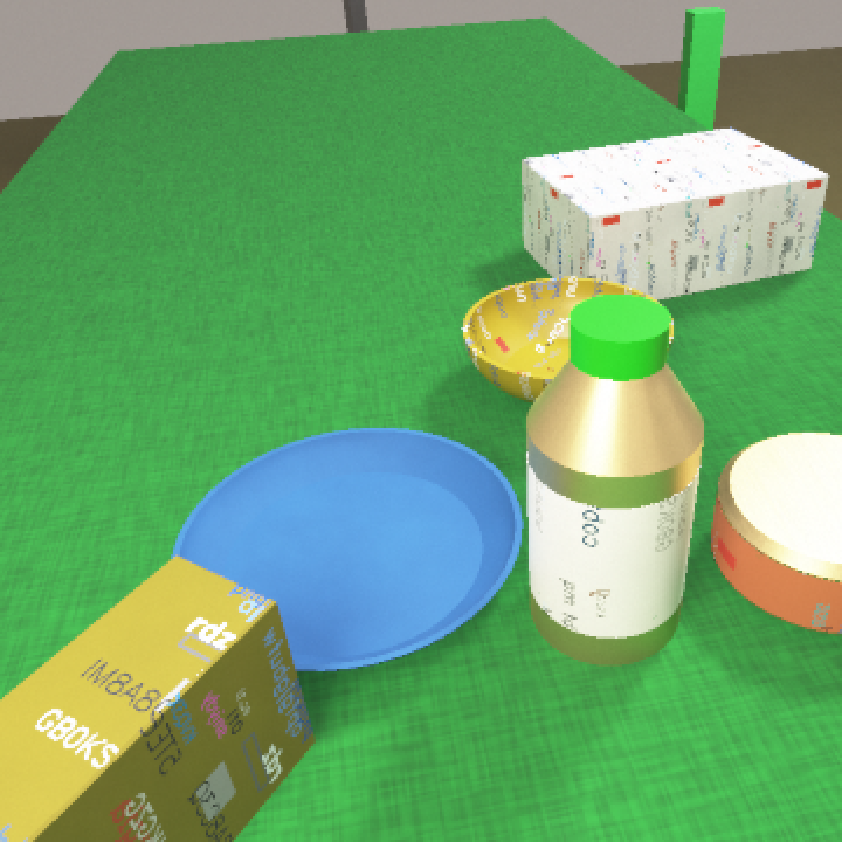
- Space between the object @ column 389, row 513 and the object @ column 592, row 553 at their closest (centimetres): 0.6
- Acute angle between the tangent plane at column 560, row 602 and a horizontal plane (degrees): 90
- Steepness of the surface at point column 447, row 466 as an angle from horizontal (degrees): 43
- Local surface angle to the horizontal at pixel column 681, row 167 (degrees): 0
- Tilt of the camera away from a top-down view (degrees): 55
